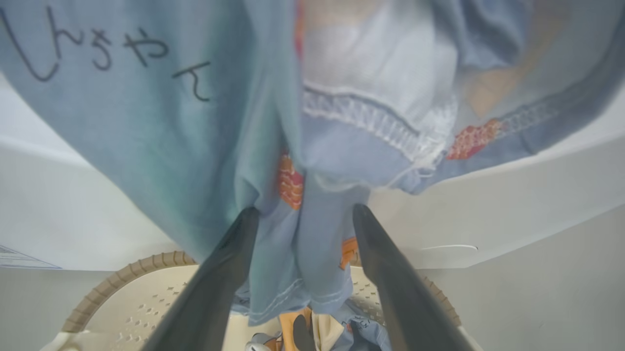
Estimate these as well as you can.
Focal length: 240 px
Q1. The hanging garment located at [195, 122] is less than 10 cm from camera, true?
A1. yes

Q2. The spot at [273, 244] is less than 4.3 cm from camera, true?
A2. no

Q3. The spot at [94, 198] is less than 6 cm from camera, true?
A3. no

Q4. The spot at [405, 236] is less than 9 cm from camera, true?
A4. no

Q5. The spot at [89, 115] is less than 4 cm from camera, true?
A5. no

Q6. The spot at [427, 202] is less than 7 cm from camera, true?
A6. no

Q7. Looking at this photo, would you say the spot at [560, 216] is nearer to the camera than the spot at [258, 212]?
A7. no

